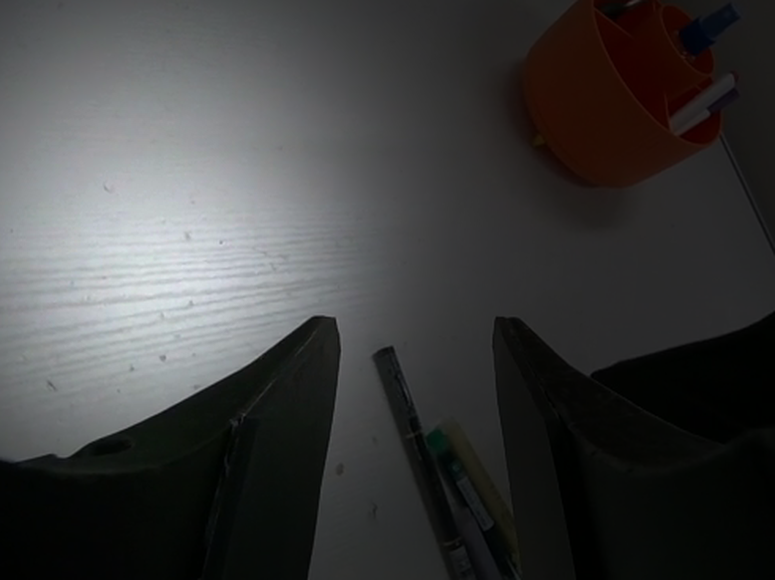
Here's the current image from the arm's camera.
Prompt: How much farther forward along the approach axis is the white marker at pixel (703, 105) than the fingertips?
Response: 0.309 m

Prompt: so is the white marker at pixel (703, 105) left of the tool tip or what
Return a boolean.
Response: false

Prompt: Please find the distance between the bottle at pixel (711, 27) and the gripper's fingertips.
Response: 0.381 m

